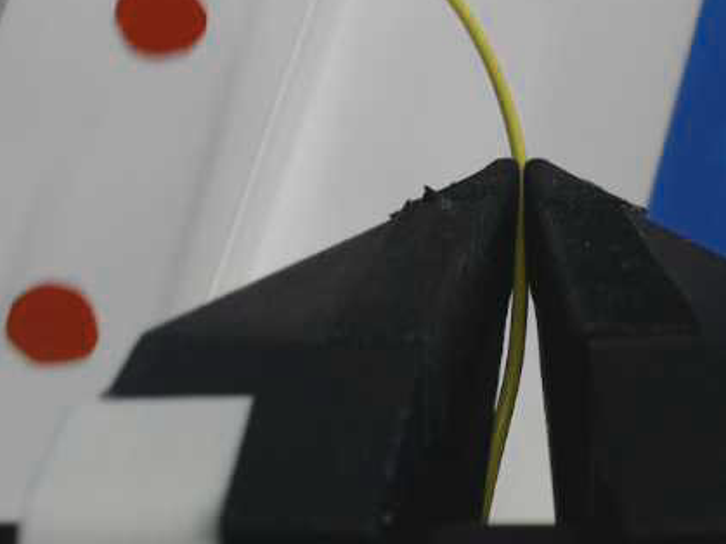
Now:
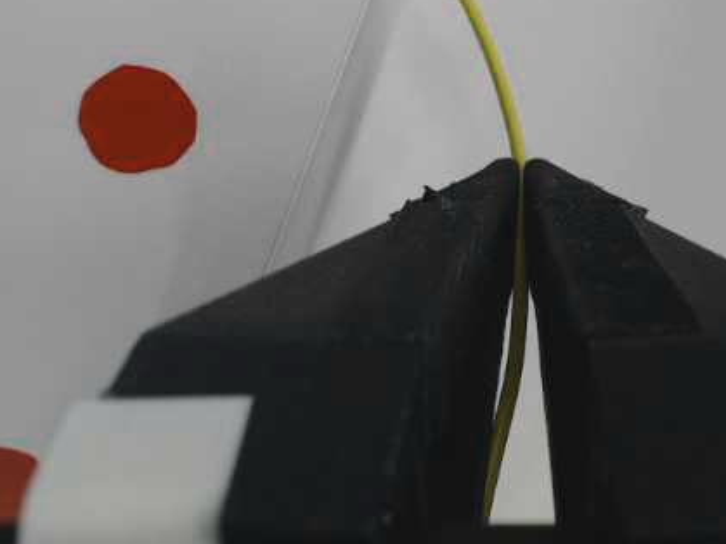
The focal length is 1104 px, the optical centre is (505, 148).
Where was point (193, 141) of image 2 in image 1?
[203, 32]
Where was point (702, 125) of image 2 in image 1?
[613, 33]
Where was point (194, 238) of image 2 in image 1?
[206, 109]
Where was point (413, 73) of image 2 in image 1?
out of view
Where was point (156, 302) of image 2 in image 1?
[177, 160]
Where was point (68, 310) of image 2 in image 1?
[108, 167]
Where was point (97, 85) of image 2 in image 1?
out of view
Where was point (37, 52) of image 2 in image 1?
out of view
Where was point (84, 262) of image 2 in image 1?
[119, 128]
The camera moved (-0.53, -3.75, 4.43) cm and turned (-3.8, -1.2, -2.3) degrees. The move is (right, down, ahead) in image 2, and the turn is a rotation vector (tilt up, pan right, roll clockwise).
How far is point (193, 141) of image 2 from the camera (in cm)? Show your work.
Same point in image 1: (203, 32)
Lens distortion: small
Corrected for the turn = (203, 32) rotated by (3.8, 1.2, 2.3) degrees = (231, -53)
Disparity in y = -53 − 141 = -194 px
Pixels from centre = -53 − 148 = -201 px
Depth = (focal length × move down − pixels from centre × move ahead) / disparity = (1104 × (-3.75) − (-201) × 4.43) / (-194) = (-4140 − (-890.43)) / (-194) = -3249.57 / (-194) = 16.8 cm
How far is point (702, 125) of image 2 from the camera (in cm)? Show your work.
Same point in image 1: (613, 33)
Lens distortion: small
Corrected for the turn = (613, 33) rotated by (3.8, 1.2, 2.3) degrees = (644, -37)
Disparity in y = -37 − 125 = -162 px
Pixels from centre = -37 − 148 = -185 px
Depth = (focal length × move down − pixels from centre × move ahead) / disparity = (1104 × (-3.75) − (-185) × 4.43) / (-162) = (-4140 − (-819.55)) / (-162) = -3320.45 / (-162) = 20.5 cm
